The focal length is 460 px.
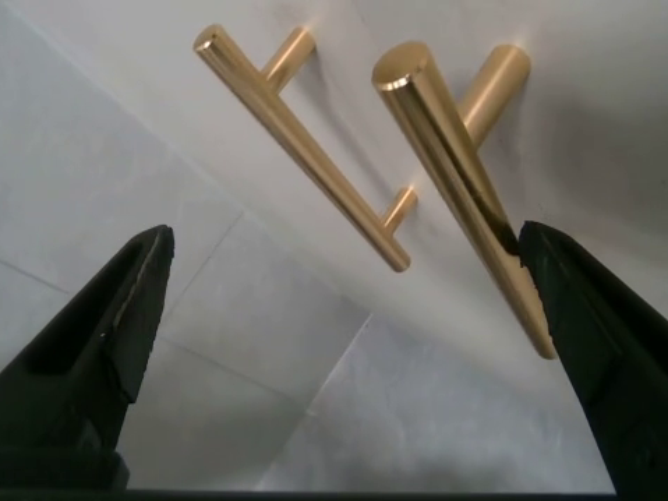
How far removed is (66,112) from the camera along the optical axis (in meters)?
0.43

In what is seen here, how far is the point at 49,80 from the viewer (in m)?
0.41

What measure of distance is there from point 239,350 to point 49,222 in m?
0.32

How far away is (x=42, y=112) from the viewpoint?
41.5cm

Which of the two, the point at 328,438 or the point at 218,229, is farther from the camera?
the point at 328,438

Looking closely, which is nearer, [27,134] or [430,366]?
[27,134]

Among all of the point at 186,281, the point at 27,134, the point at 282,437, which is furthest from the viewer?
the point at 282,437

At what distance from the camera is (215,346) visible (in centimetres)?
63.9

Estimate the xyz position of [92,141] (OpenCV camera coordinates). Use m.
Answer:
(-0.243, -0.110, 0.451)

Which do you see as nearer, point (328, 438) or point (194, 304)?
point (194, 304)

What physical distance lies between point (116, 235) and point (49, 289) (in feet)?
0.29

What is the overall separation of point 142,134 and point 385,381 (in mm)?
572

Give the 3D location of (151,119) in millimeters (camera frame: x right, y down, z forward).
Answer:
(-184, -132, 452)

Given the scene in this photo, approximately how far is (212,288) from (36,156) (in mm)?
255

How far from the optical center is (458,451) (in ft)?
2.30

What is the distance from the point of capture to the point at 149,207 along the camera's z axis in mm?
510

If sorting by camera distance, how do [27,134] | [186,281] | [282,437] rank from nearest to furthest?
[27,134], [186,281], [282,437]

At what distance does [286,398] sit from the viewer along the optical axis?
76.5 centimetres

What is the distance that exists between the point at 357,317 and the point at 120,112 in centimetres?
49.8

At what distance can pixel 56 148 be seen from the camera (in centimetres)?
43.3

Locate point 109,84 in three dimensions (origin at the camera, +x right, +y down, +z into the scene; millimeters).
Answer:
(-213, -158, 424)

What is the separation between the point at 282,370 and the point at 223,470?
0.20 m

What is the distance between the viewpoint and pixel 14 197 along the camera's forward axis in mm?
426
